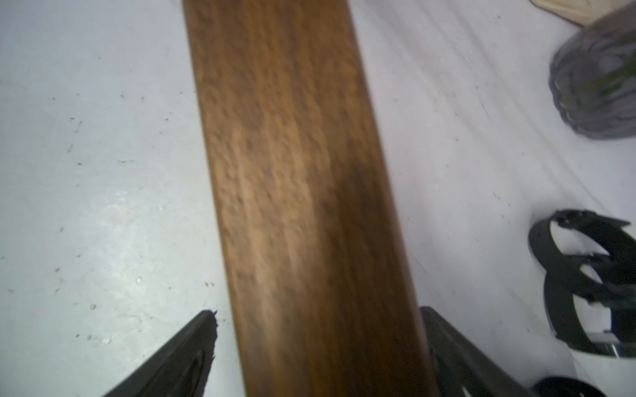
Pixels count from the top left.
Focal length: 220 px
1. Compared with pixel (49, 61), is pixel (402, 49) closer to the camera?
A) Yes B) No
B
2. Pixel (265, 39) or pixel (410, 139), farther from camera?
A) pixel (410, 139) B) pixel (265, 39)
A
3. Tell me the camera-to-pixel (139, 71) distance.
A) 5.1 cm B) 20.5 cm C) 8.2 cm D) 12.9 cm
D
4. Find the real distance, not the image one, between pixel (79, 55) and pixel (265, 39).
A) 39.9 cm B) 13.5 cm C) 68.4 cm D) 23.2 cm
B
